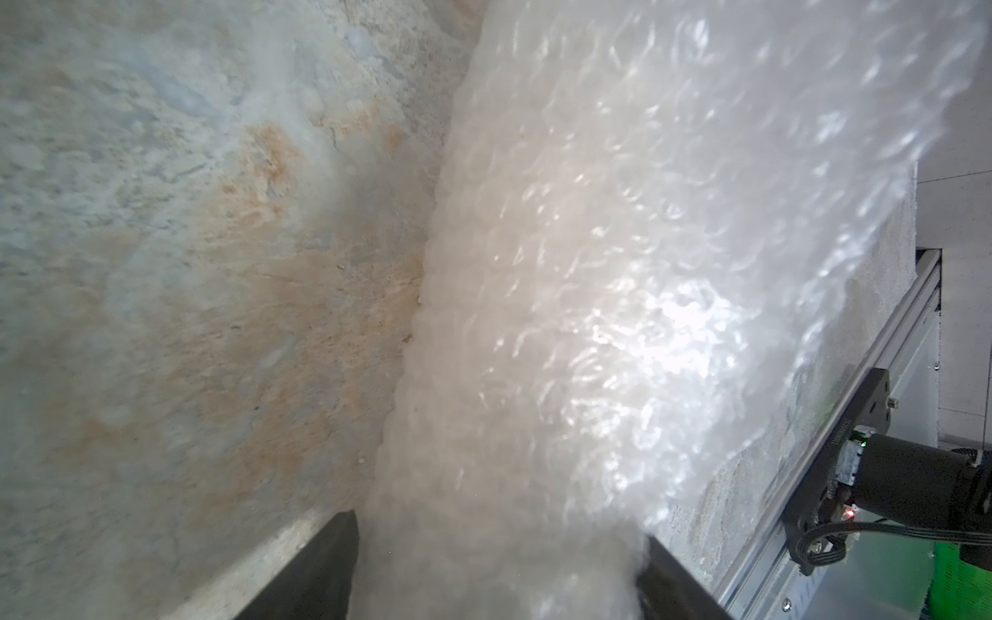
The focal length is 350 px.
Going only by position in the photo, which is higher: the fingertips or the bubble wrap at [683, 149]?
the bubble wrap at [683, 149]
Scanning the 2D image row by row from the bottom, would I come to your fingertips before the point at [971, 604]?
no
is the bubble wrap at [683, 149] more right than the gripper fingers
yes
